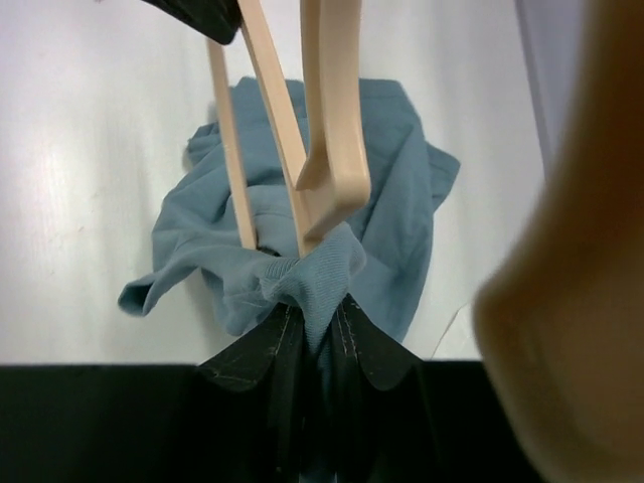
(1) In this image, which is closer: the point at <290, 339> or the point at <412, 183>? Use a full sentence.
Solution: Looking at the point at <290, 339> and the point at <412, 183>, the camera sits closer to the point at <290, 339>.
(2) In this image, which is closer: the point at <484, 92> or the point at <306, 333>? Use a full sentence.
Solution: Looking at the point at <484, 92> and the point at <306, 333>, the camera sits closer to the point at <306, 333>.
(3) In this image, which is closer: the point at <33, 184> or the point at <450, 230>? Use a full sentence.
Solution: Looking at the point at <33, 184> and the point at <450, 230>, the camera sits closer to the point at <33, 184>.
(4) Measure how far the point at <412, 183> and the point at <33, 184> are from each other. (Unit: millimetres) No need to be exact. Use a full sentence.
Solution: The point at <33, 184> lies at a distance from the point at <412, 183> of about 395 mm.
(5) Range to the point at <523, 29> (millimetres)? No need to be exact. Use a full sentence.
Solution: Looking through the camera, the point at <523, 29> is about 588 mm away.
